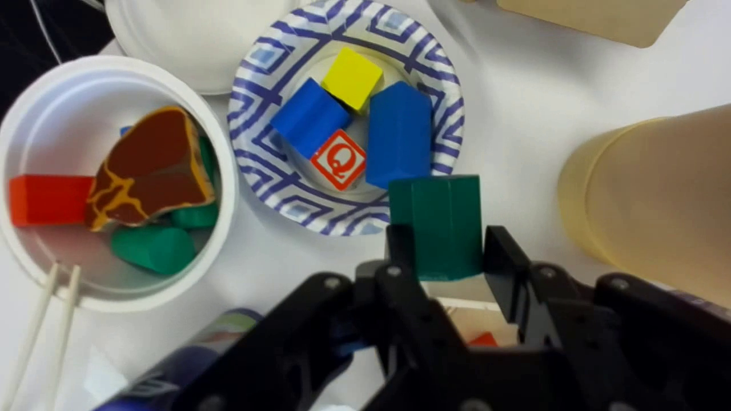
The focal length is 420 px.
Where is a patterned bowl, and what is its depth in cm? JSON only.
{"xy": [248, 108], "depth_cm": 26.7}
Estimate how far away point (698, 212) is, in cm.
16.5
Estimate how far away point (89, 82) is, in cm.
25.8
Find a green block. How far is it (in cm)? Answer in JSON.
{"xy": [440, 225], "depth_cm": 16.8}
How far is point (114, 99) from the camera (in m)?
0.278
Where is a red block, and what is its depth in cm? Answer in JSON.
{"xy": [51, 200], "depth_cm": 25.2}
